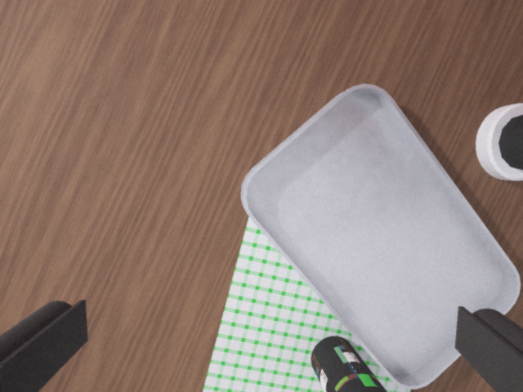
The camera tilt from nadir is 10 degrees.
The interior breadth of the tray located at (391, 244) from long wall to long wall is 19.0 centimeters.
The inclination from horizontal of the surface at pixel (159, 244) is 0 degrees.
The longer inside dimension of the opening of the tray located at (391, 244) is 31.9 centimeters.
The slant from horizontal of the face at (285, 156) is 0 degrees.
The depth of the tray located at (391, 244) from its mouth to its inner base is 2.2 centimeters.
